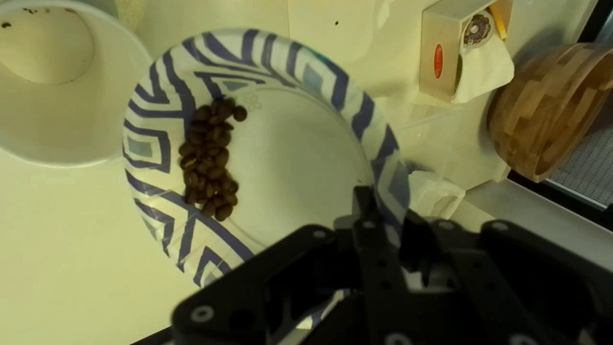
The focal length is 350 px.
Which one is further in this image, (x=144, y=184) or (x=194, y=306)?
(x=144, y=184)

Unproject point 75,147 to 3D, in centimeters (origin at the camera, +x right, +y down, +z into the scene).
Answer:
(-14.0, -1.6, 21.0)

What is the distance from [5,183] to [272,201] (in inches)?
9.22

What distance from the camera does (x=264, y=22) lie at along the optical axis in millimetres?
350

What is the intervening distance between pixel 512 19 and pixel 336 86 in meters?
0.686

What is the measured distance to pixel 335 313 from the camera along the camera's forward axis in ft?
0.290

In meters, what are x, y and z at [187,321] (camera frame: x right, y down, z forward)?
(-0.028, 0.034, 0.081)

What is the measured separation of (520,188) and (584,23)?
0.446 m

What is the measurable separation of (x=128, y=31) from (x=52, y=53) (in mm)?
121

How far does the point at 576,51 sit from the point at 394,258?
0.758 m

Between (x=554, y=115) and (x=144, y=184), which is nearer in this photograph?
(x=144, y=184)

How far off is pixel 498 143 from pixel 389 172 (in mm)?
734

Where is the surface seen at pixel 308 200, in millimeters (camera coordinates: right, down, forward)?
(-1, 15, 199)

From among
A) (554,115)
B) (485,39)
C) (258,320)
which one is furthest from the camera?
(554,115)

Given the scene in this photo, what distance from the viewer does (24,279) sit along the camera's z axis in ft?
1.091

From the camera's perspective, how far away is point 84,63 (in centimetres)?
26.8

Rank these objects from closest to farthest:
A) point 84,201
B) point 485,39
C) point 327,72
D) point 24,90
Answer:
point 327,72, point 24,90, point 84,201, point 485,39

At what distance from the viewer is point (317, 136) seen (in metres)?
0.177

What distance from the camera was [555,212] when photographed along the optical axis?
0.943 metres

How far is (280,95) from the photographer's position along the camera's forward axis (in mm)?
173

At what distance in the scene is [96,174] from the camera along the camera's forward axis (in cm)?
32.4

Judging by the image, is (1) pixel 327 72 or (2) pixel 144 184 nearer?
(1) pixel 327 72

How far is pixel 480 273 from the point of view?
0.094 m
